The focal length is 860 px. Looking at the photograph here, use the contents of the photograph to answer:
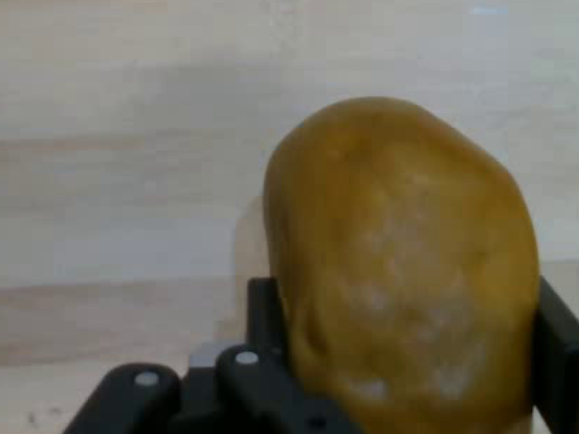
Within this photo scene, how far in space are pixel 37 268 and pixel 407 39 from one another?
0.140 metres

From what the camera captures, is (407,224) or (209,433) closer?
(209,433)

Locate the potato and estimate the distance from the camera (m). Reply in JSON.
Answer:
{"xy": [399, 274], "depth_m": 0.155}

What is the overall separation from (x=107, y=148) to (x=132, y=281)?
4.4cm

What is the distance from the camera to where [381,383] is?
150 millimetres

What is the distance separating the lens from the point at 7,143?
0.275 metres

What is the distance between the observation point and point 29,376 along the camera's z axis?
26.3cm

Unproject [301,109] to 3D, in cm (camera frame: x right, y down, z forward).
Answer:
(0.4, -3.5, 27.7)

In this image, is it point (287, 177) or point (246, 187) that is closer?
point (287, 177)

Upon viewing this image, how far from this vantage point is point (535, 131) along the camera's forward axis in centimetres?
27.5

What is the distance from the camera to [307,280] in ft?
0.523

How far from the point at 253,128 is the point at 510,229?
125mm

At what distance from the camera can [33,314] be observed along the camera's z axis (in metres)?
0.266

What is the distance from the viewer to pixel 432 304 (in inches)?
6.06

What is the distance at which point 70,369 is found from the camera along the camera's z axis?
263mm

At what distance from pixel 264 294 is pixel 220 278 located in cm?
9.5

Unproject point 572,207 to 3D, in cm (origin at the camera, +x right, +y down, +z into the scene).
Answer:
(8.7, -0.3, 27.1)
